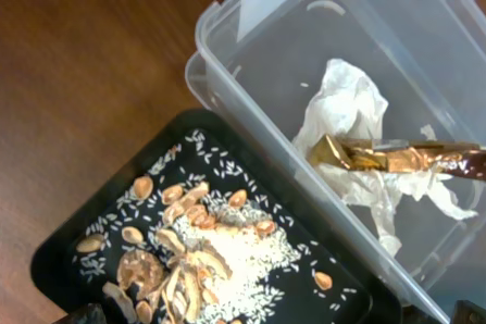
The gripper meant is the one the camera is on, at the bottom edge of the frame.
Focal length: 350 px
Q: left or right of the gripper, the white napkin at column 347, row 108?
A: Right.
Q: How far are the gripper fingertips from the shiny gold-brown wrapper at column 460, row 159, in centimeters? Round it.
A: Around 26 cm to the shiny gold-brown wrapper at column 460, row 159.
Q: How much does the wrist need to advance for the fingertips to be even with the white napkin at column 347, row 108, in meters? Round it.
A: Roughly 0.26 m.
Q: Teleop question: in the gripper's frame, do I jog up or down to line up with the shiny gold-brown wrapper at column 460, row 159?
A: For pointing at the shiny gold-brown wrapper at column 460, row 159, the required vertical shift in the end effector's frame is down.
